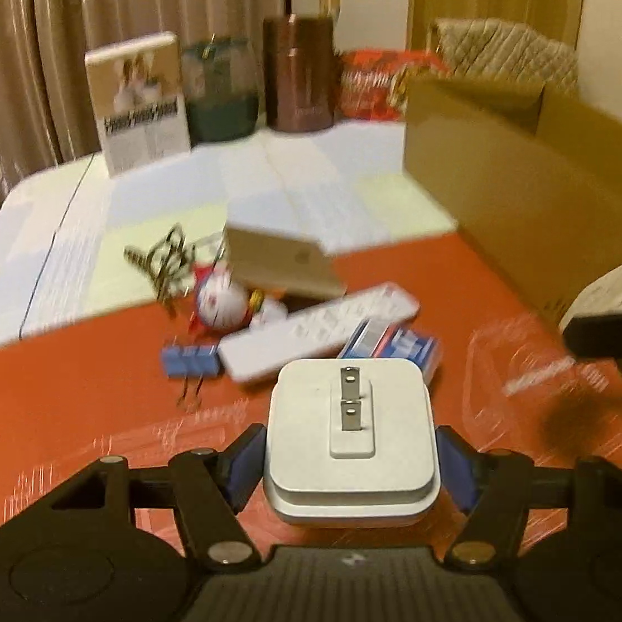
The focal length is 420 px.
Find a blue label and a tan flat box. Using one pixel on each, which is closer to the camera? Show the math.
Blue label: at (398, 346), depth ≈ 25.5 cm
Tan flat box: at (280, 260), depth ≈ 31.5 cm
Comparison: 25.5 < 31.5
Closer: blue label
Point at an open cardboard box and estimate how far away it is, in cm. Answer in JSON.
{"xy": [559, 201], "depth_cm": 25.5}
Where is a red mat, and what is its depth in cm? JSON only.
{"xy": [57, 396], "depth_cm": 25.4}
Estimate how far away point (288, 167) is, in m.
0.50
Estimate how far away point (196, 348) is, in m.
0.27
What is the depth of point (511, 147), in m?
0.28
